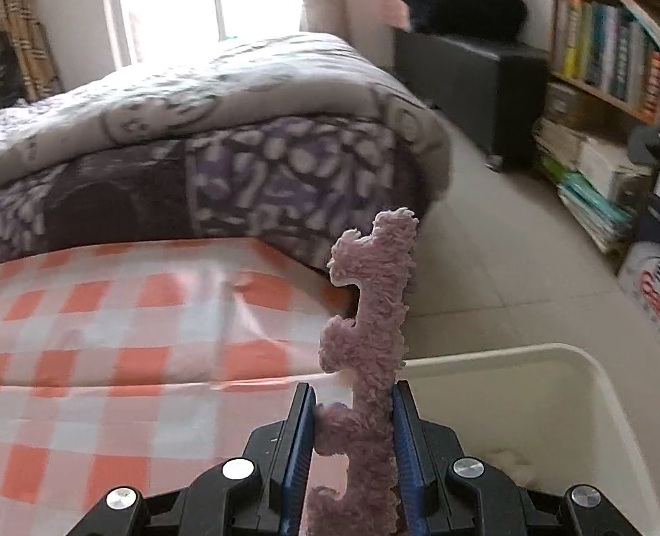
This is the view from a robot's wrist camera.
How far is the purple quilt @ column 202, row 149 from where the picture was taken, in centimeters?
It's 48.6 cm away.
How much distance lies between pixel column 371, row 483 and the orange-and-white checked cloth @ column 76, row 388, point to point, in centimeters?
About 32.4 cm apart.
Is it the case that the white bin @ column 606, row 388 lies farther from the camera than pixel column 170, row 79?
no
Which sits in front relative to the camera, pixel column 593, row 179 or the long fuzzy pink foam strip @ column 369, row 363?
Going with the long fuzzy pink foam strip @ column 369, row 363.
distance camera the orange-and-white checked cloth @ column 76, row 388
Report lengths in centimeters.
Depth: 29.8 cm.
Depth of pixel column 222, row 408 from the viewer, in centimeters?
The depth is 27.9 cm.
